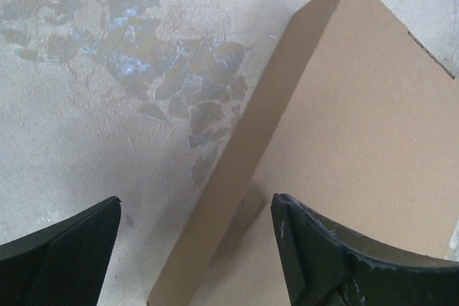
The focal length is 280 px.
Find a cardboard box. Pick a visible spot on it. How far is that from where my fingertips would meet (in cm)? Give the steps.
Where the fingertips would meet: at (199, 199), depth ≈ 14.8 cm
Cardboard box: at (374, 146), depth ≈ 18.8 cm
Ahead = object depth - fingertip depth = 18.8 - 14.8 = 4.0 cm
Right of the fingertips ≈ 11.7 cm
Down from the fingertips ≈ -2.9 cm
Straight-line distance = √(ahead² + right² + down²) = √(4.0² + 11.7² + (-2.9)²) = 12.7 cm
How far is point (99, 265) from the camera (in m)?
0.117
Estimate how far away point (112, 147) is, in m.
0.189
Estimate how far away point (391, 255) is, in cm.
7.1
